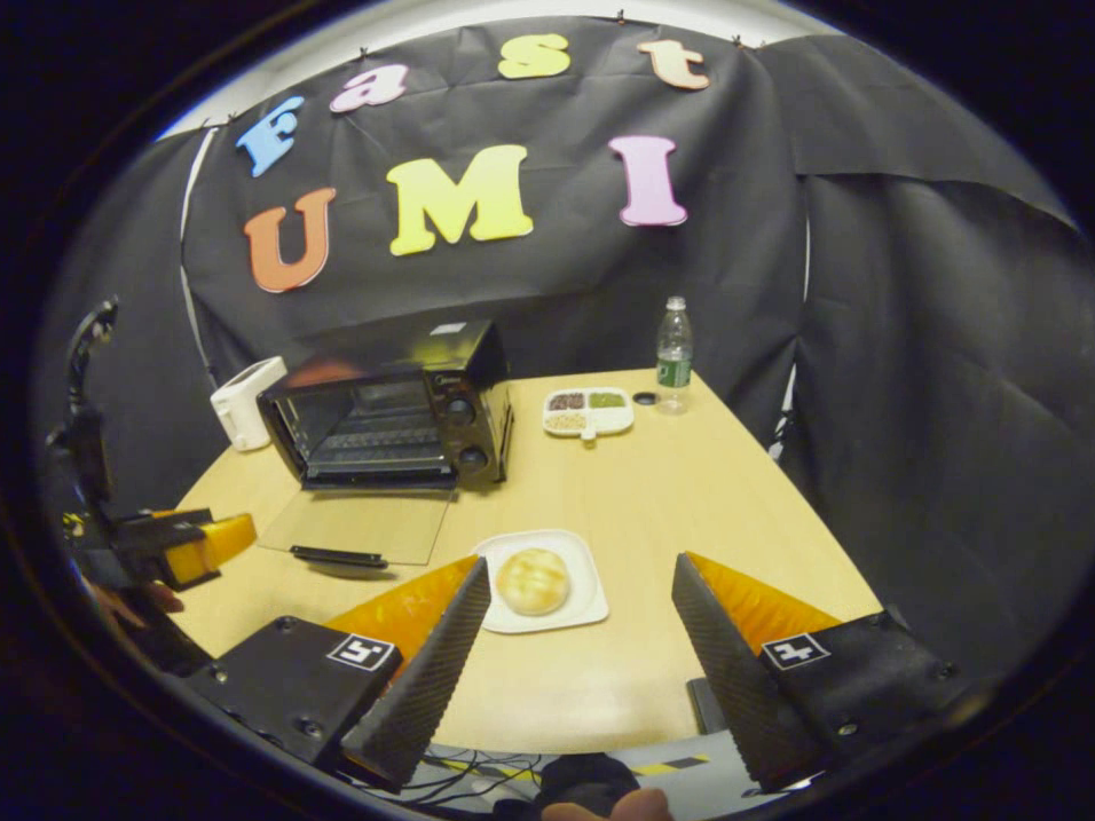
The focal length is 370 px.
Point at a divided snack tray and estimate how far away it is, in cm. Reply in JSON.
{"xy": [593, 404], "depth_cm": 64.4}
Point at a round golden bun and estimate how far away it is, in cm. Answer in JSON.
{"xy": [533, 582], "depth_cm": 30.5}
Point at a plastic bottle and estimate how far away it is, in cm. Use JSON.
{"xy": [675, 333], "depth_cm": 56.2}
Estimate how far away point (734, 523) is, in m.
0.391
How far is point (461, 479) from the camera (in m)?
0.488
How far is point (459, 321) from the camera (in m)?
0.844
